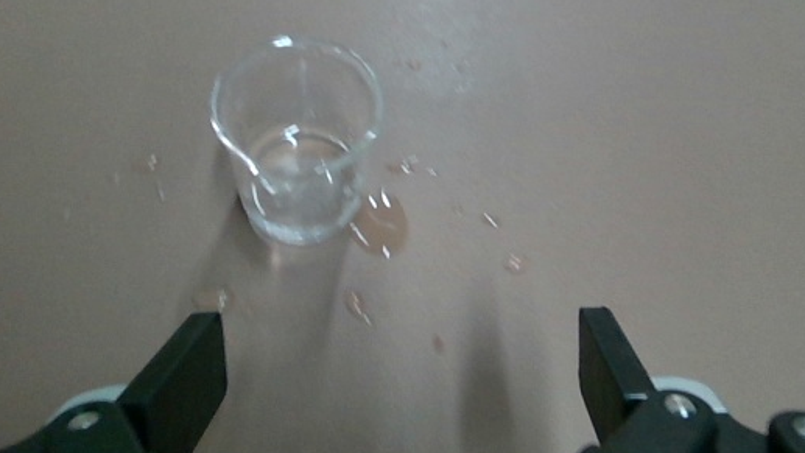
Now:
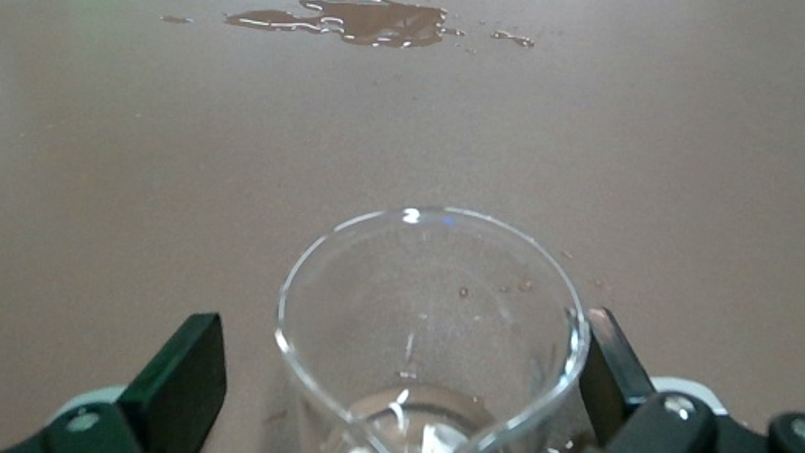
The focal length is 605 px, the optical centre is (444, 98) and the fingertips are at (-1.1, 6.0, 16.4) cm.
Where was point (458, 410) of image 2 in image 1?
[335, 140]
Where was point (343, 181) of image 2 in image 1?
out of view
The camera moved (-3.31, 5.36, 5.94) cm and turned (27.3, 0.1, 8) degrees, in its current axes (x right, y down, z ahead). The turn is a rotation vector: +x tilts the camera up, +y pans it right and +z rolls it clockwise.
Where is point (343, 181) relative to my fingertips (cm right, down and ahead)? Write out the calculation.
Match in image 1: out of view, so can't triangulate
Depth by eye ≈ 23.5 cm
Right of the camera = (x - centre x) * depth / focal length = (343 - 444) * 23.5 / 605 = -3.9 cm
Down from the camera = (y - centre y) * depth / focal length = (181 - 98) * 23.5 / 605 = 3.2 cm
Offset = (right, down, depth) - fingertips = (-3.9, 3.2, 23.5) - (-1.1, 6.0, 16.4) = (-2.8, -2.8, 7.1) cm
Between the fingers? no
